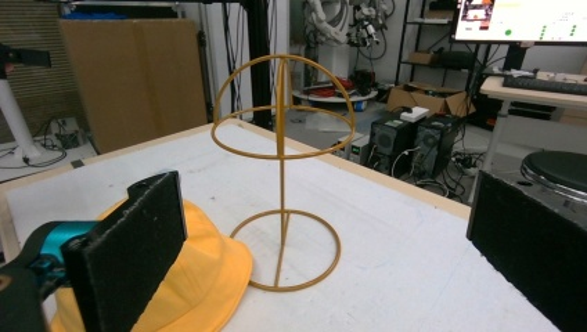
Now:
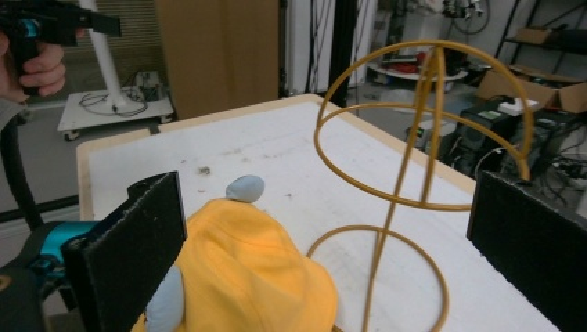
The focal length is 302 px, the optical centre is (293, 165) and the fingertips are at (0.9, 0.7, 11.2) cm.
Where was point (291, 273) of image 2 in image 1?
[209, 240]
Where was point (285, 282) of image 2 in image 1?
[204, 246]
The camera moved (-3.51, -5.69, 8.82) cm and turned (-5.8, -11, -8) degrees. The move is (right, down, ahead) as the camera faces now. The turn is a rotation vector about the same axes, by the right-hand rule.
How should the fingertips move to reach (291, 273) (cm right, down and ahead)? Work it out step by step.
Same point in image 1: (209, 240)
Lens distortion: small
With the camera's turn undone = (209, 240) rotated by (5.8, 11, 8) degrees = (263, 198)
Parallax in y = 198 - 273 = -75 px
Pixels from centre = 198 - 165 = 33 px
Depth = (focal length × move down - pixels from centre × move ahead) / parallax = (302 × (-5.69) - 33 × 8.82) / (-75) = (-1718.38 - 291.06) / (-75) = -2009.44 / (-75) = 26.8 cm
Right of the camera = (x - centre x) × depth / focal length = (291 - 293) × 26.8 / 302 = -0.2 cm
Down from the camera = (y - centre y) × depth / focal length = (273 - 165) × 26.8 / 302 = 9.6 cm
From the fingertips = (right, down, depth) - fingertips = (-0.2, 9.6, 26.8) - (0.9, 0.7, 11.2) = (-1.1, 8.9, 15.6) cm
Would closing now pinch that exact spot? no
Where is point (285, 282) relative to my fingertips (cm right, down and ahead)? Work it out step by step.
Same point in image 1: (204, 246)
Lens distortion: small
With the camera's turn undone = (204, 246) rotated by (5.8, 11, 8) degrees = (258, 203)
Parallax in y = 203 - 282 = -79 px
Pixels from centre = 203 - 165 = 38 px
Depth = (focal length × move down - pixels from centre × move ahead) / parallax = (302 × (-5.69) - 38 × 8.82) / (-79) = (-1718.38 - 335.16) / (-79) = -2053.54 / (-79) = 26.0 cm
Right of the camera = (x - centre x) × depth / focal length = (285 - 293) × 26.0 / 302 = -0.7 cm
Down from the camera = (y - centre y) × depth / focal length = (282 - 165) × 26.0 / 302 = 10.1 cm
From the fingertips = (right, down, depth) - fingertips = (-0.7, 10.1, 26.0) - (0.9, 0.7, 11.2) = (-1.6, 9.4, 14.8) cm
Would closing now pinch that exact spot? no
